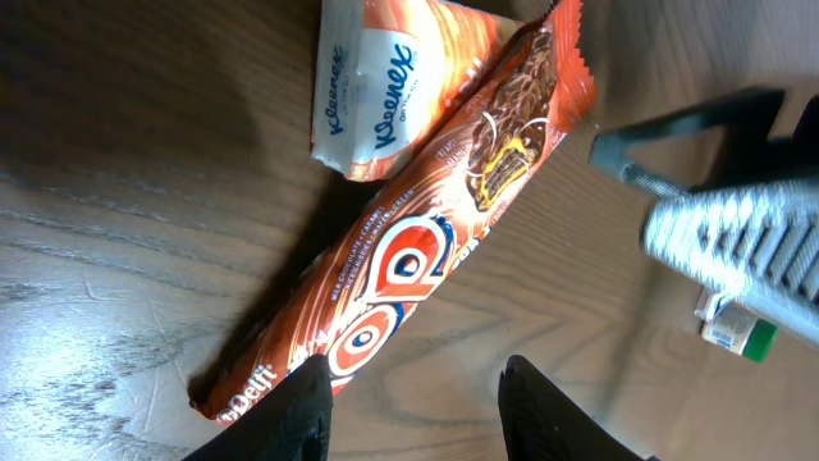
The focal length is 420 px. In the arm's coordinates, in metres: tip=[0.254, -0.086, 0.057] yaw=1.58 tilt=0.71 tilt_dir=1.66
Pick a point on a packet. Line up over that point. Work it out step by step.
Packet: pixel (433, 213)
Where the gripper would land: (302, 286)
Offset right in the picture ≈ 0.037 m
Offset up in the picture ≈ 0.023 m
Picture right, in the arm's axes = (cos(yaw), sin(yaw)) = (cos(1.58), sin(1.58)) = (-0.009, 1.000)
Picture up, in the arm's axes = (-sin(yaw), cos(yaw)) = (-1.000, -0.009)
Move = offset right × picture right + offset up × picture up = 0.037 × (-0.009, 1.000) + 0.023 × (-1.000, -0.009) = (-0.023, 0.037) m
Target = tip + move = (0.254, -0.086) + (-0.023, 0.037) = (0.231, -0.049) m
Distance to move = √((-0.023)² + 0.037²) = 0.044 m
Already lined up (within 0.02 m)? 0.044 ≥ 0.02, so no
